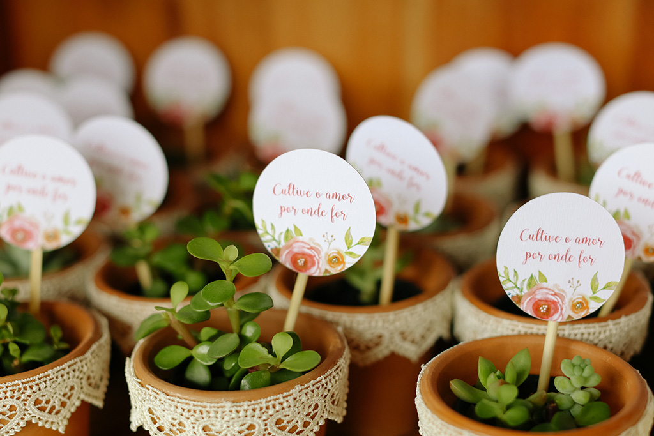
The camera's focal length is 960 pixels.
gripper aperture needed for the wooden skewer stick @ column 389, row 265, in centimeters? 0.4 cm
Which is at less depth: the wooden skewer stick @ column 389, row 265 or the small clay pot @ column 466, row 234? the wooden skewer stick
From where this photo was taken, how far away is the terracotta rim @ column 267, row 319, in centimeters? 32.2 cm
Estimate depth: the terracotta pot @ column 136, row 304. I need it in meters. 0.339 m
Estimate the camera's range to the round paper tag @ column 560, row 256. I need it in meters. 0.290 m
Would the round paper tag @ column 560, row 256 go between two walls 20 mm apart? no
